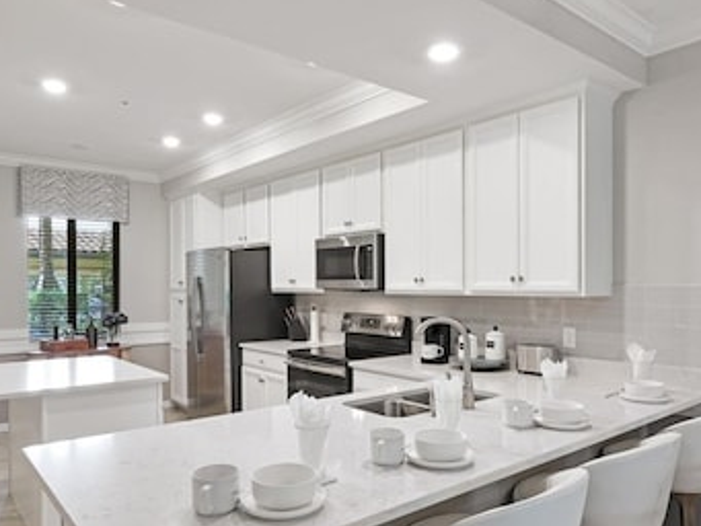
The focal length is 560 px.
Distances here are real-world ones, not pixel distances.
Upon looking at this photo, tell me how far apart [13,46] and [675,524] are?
13.6 ft

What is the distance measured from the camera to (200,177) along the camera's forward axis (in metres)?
5.43

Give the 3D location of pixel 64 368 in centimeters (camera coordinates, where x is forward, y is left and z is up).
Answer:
(344, 176, -66)

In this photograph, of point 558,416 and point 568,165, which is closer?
point 558,416

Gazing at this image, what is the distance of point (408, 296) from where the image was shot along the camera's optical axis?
4147 millimetres

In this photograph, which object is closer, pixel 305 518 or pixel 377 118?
pixel 305 518

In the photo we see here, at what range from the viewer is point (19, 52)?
10.1 ft

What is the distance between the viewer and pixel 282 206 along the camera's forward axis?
15.8 ft

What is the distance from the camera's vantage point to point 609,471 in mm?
1595

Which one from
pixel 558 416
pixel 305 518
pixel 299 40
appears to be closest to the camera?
pixel 305 518

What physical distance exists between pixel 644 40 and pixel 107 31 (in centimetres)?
262

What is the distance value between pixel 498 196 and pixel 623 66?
857 millimetres

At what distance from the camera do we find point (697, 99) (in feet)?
8.67

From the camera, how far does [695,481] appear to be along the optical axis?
207 centimetres

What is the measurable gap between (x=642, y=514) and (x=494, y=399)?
823 mm

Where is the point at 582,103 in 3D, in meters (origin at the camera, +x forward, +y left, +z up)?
(2.76, -1.15, 0.78)

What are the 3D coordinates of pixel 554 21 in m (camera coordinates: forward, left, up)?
(2.31, -0.83, 0.98)

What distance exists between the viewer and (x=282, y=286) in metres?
4.81

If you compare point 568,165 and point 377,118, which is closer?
point 568,165

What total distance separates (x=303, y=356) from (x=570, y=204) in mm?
2183

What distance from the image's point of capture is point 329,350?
4.28 meters

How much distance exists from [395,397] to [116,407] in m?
1.63

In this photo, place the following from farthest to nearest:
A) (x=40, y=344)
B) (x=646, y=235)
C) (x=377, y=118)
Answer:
(x=40, y=344) → (x=377, y=118) → (x=646, y=235)
